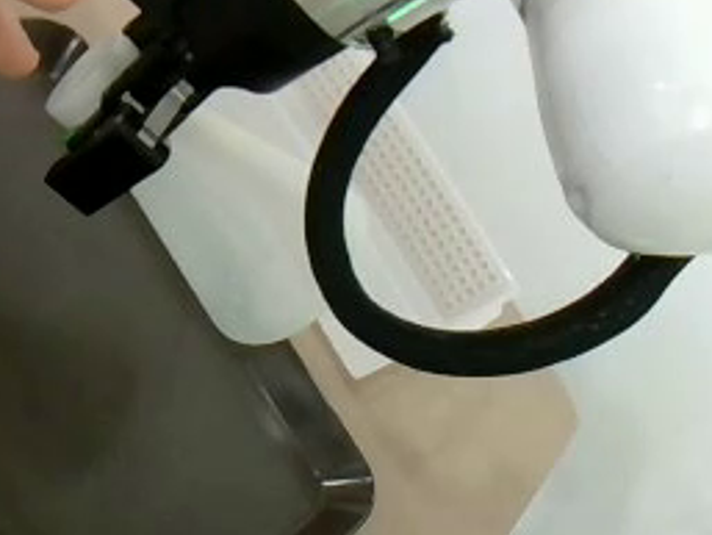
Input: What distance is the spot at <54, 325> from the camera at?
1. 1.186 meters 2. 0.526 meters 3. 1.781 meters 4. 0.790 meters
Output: 2. 0.526 meters
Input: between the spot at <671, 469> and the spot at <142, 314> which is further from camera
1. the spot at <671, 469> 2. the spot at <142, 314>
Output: 1. the spot at <671, 469>
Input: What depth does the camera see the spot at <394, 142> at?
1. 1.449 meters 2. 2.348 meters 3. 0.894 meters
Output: 3. 0.894 meters
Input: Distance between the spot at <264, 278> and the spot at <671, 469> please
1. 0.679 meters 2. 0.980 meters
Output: 2. 0.980 meters
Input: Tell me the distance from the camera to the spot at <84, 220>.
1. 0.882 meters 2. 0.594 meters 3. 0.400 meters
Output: 2. 0.594 meters
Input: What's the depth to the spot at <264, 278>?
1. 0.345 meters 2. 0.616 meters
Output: 2. 0.616 meters
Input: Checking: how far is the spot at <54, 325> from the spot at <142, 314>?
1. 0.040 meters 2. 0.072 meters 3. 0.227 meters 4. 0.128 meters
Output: 2. 0.072 meters
